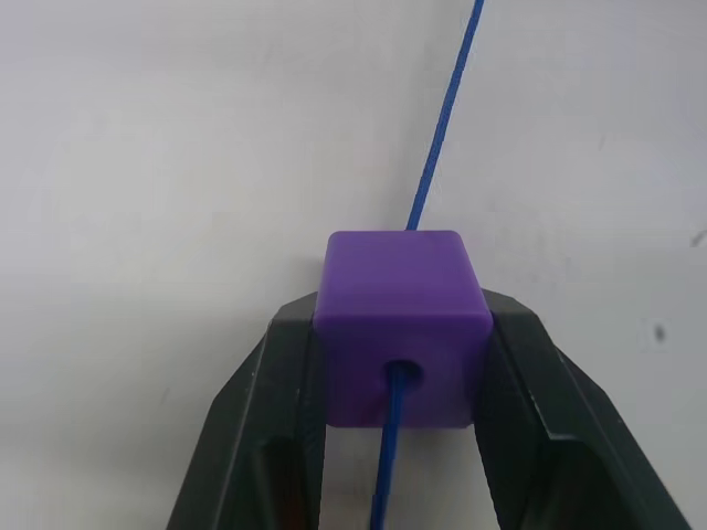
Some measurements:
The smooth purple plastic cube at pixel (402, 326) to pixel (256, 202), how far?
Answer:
2.6 inches
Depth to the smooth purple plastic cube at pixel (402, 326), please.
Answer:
2.8 inches
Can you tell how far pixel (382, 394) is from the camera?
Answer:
3.2 inches
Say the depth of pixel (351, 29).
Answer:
5.7 inches
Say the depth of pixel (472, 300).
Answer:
2.9 inches
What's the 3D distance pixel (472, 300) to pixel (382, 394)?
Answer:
0.9 inches
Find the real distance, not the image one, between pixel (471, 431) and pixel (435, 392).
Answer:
0.7 inches
